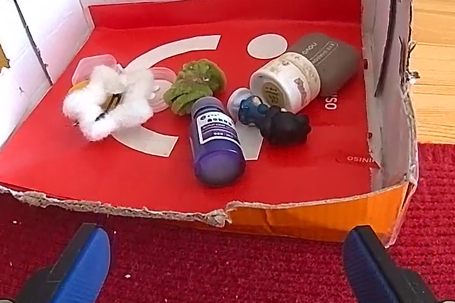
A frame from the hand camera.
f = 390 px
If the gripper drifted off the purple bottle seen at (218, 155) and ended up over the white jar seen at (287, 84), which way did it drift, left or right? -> Right
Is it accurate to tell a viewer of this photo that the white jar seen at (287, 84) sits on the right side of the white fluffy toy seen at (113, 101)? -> Yes
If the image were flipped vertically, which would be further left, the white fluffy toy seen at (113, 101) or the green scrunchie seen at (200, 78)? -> The white fluffy toy
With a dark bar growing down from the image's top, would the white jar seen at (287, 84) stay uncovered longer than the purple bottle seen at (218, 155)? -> No
